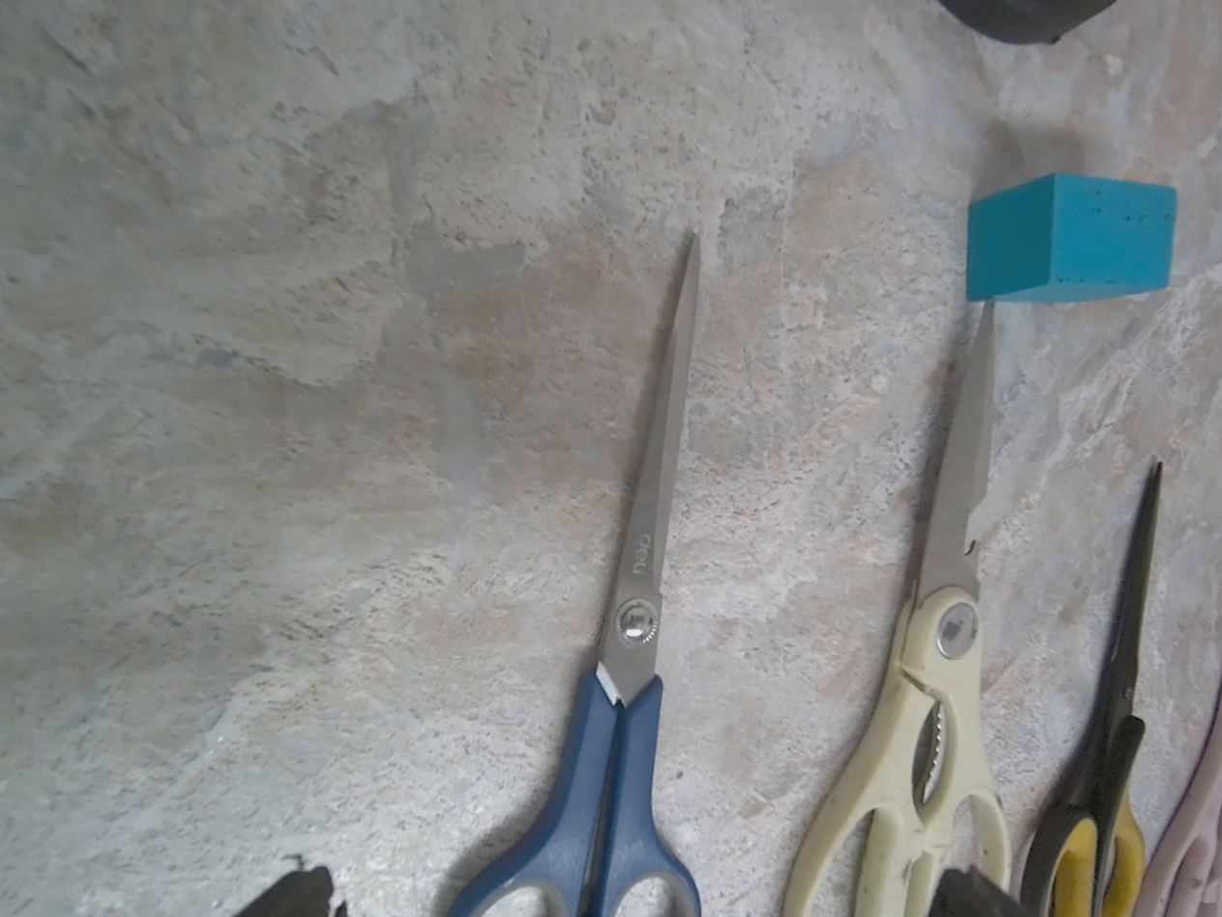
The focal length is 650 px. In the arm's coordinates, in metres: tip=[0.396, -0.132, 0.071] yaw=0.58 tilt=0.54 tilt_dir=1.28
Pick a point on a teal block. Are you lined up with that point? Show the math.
Teal block: at (1071, 238)
Going straight down, the gripper lands at: (532, 731)
Error right in the picture ≈ 0.130 m
Error up in the picture ≈ 0.107 m
Picture right, in the arm's axes = (cos(yaw), sin(yaw)) = (cos(0.58), sin(0.58)) = (0.836, 0.548)
Picture up, in the arm's axes = (-sin(yaw), cos(yaw)) = (-0.548, 0.836)
Move = error right · picture right + error up · picture up = 0.130 · (0.836, 0.548) + 0.107 · (-0.548, 0.836) = (0.050, 0.161) m
Goal = tip + move = (0.396, -0.132) + (0.050, 0.161) = (0.446, 0.029) m
Distance to move = √(0.050² + 0.161²) = 0.169 m
Lined up (within 0.02 m)? 0.169 ≥ 0.02, so no
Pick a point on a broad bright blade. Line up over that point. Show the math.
Broad bright blade: at (949, 555)
Going straight down, the gripper lands at: (532, 731)
Error right in the picture ≈ 0.118 m
Error up in the picture ≈ 0.031 m
Picture right, in the arm's axes = (cos(yaw), sin(yaw)) = (cos(0.58), sin(0.58)) = (0.836, 0.548)
Picture up, in the arm's axes = (-sin(yaw), cos(yaw)) = (-0.548, 0.836)
Move = error right · picture right + error up · picture up = 0.118 · (0.836, 0.548) + 0.031 · (-0.548, 0.836) = (0.082, 0.091) m
Goal = tip + move = (0.396, -0.132) + (0.082, 0.091) = (0.478, -0.041) m
Distance to move = √(0.082² + 0.091²) = 0.122 m
Lined up before the move (within 0.02 m)? 0.122 ≥ 0.02, so no
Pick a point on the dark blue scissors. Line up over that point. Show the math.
Dark blue scissors: at (589, 848)
Going straight down, the gripper lands at: (532, 731)
Error right in the picture ≈ 0.011 m
Error up in the picture ≈ -0.025 m
Picture right, in the arm's axes = (cos(yaw), sin(yaw)) = (cos(0.58), sin(0.58)) = (0.836, 0.548)
Picture up, in the arm's axes = (-sin(yaw), cos(yaw)) = (-0.548, 0.836)
Move = error right · picture right + error up · picture up = 0.011 · (0.836, 0.548) + (-0.025) · (-0.548, 0.836) = (0.023, -0.015) m
Goal = tip + move = (0.396, -0.132) + (0.023, -0.015) = (0.419, -0.147) m
Distance to move = √(0.023² + (-0.015)²) = 0.027 m
Lined up before the move (within 0.02 m)? 0.027 ≥ 0.02, so no
